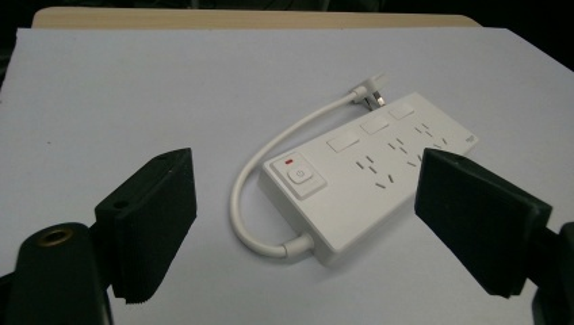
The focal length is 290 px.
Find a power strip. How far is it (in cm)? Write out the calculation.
Position in the image: (337, 184)
Edge pixels: (339, 127), (403, 205)
Apparent span = √((403 - 339)² + (205 - 127)²) = 101 px
Real span ≈ 8.5 cm
Depth = focal length · real span / apparent span = 290 · 8.5 / 101 = 24.4 cm
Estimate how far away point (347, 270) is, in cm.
20.9
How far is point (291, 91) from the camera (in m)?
0.327
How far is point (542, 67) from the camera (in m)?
0.493
